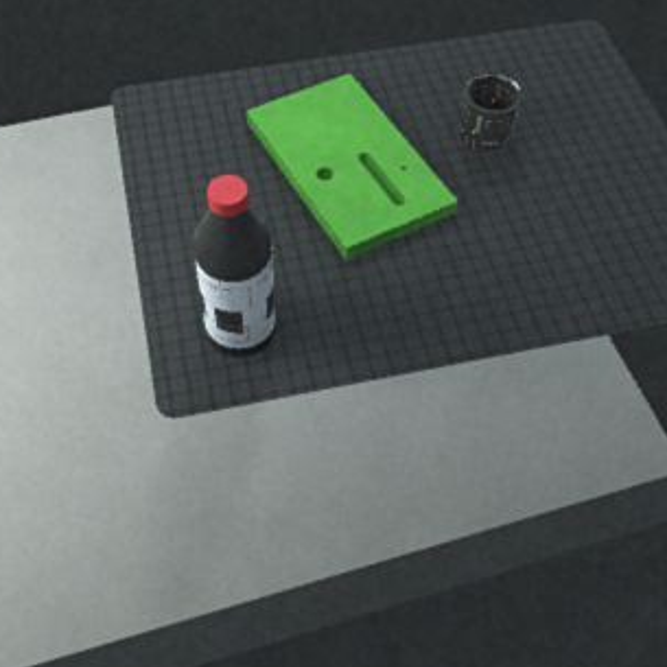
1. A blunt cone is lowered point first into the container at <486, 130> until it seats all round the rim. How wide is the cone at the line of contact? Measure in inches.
2
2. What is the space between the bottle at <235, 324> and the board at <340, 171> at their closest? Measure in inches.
4
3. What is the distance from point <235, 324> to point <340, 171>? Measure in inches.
9
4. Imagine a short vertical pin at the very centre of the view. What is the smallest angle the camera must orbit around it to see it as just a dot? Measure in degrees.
34
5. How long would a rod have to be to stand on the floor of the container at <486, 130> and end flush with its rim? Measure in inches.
2
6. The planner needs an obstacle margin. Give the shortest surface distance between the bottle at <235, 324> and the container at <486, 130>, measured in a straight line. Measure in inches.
11
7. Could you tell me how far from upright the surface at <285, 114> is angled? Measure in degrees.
90
